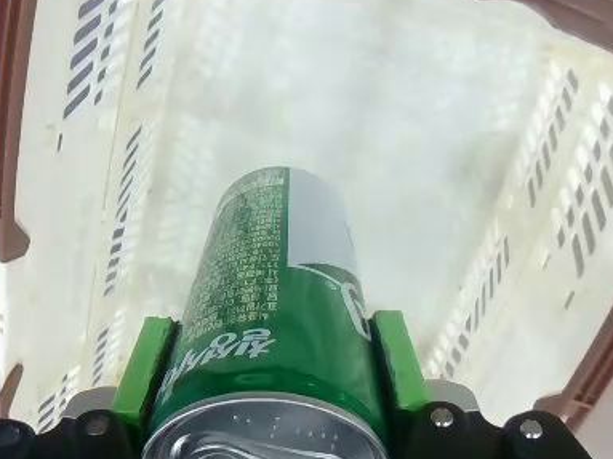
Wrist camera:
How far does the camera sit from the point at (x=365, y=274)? approximately 16.4 inches
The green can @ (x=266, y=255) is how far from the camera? approximately 5.8 inches
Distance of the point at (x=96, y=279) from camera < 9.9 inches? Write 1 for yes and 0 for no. 0
